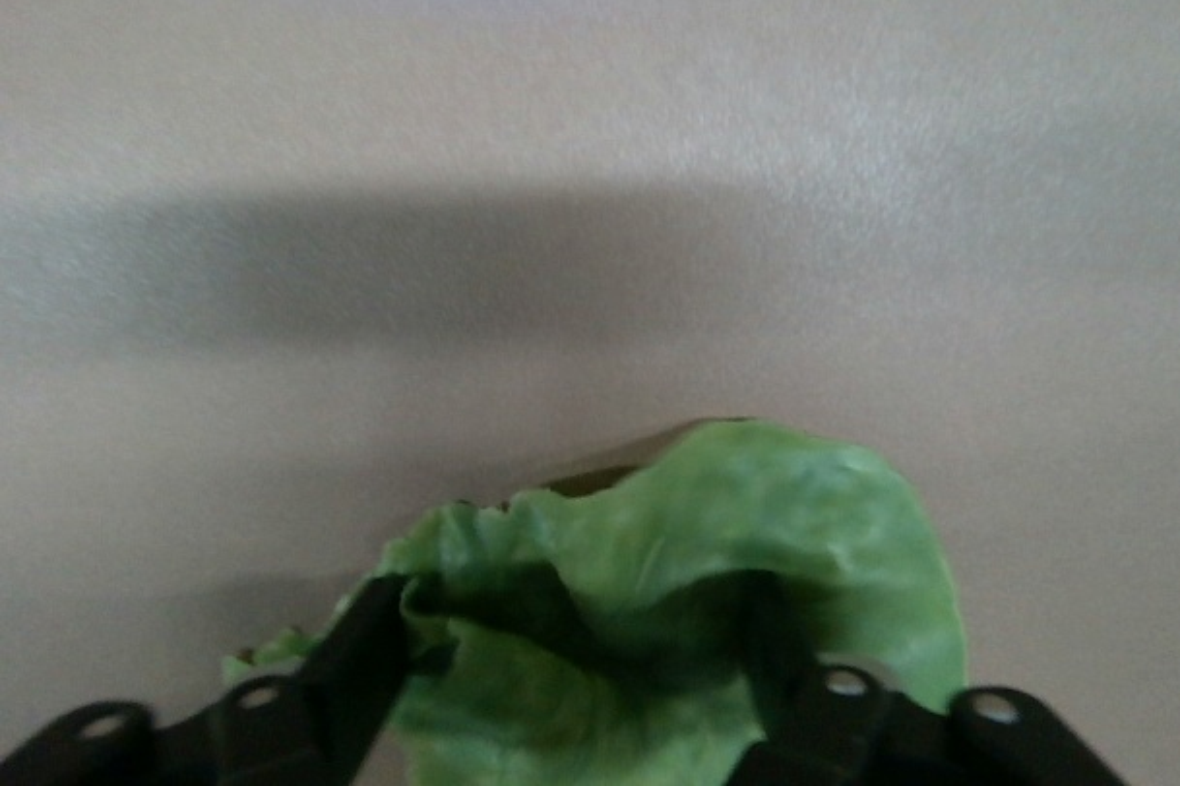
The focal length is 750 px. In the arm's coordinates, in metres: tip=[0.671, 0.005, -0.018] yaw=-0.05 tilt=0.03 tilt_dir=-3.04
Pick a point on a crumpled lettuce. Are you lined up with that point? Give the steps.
Crumpled lettuce: at (679, 593)
Going straight down, the gripper lands at: (575, 597)
Offset right in the image ≈ 0.021 m
Offset up in the image ≈ 0.018 m
Image right, in the arm's axes = (cos(yaw), sin(yaw)) = (cos(-0.05), sin(-0.05)) = (0.999, -0.050)
Image up, in the arm's axes = (-sin(yaw), cos(yaw)) = (0.050, 0.999)
Move = offset right × image right + offset up × image up = 0.021 × (0.999, -0.050) + 0.018 × (0.050, 0.999) = (0.022, 0.017) m
New position = tip + move = (0.671, 0.005) + (0.022, 0.017) = (0.693, 0.022) m
Length of the move = √(0.022² + 0.017²) = 0.028 m
Lined up (within 0.02 m)? 0.028 ≥ 0.02, so no
